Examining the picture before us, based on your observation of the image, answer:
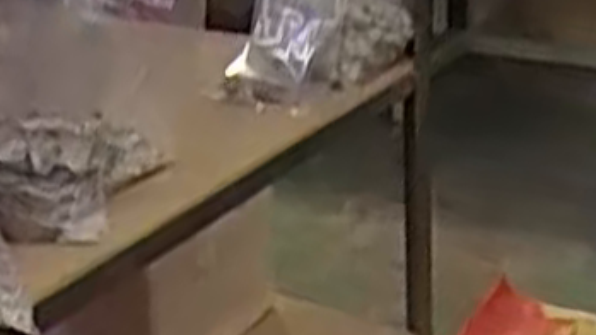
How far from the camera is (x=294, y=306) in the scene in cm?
161.8

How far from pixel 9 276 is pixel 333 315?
696mm

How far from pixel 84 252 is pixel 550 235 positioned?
118.5cm

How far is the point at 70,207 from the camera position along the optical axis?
1.048 meters

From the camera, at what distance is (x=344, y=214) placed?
2431 millimetres

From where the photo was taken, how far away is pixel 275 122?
1305 mm

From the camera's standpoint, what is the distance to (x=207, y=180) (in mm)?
1182

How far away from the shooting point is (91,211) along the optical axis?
41.39 inches

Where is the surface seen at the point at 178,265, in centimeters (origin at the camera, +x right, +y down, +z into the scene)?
(-14.7, 12.0, 152.1)

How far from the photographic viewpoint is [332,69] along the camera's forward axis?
1323 mm

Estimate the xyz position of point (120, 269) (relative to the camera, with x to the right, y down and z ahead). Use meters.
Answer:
(-0.152, 0.087, 1.056)

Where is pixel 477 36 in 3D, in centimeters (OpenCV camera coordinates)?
(37.7, -27.4, 268.4)

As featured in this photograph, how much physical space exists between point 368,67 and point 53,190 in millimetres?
416

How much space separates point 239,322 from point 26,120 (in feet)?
1.866

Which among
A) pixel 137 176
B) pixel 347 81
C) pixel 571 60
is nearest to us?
pixel 137 176

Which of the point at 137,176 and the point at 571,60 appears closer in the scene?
the point at 137,176

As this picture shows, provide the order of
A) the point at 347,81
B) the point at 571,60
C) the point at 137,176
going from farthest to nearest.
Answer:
the point at 571,60
the point at 347,81
the point at 137,176

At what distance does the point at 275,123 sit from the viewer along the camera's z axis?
1.296 metres

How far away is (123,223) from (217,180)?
0.329ft

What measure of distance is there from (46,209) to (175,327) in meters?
0.469

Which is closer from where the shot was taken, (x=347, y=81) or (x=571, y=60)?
(x=347, y=81)

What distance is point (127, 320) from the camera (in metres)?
1.463
